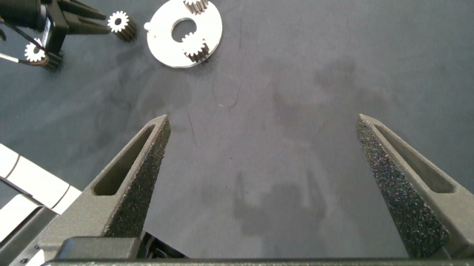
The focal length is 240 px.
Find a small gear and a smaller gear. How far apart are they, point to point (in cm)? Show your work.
Small gear: at (195, 46), depth ≈ 38.1 cm
Smaller gear: at (122, 26), depth ≈ 42.3 cm
Offset in the image plane ≈ 14.7 cm
Depth offset = 42.3 - 38.1 = 4.2 cm
Distance = √(offset in the image plane² + depth offset²) = √(14.7² + 4.2²) = 15.3 cm
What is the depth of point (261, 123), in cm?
37.7
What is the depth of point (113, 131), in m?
0.42
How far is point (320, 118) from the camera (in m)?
0.36
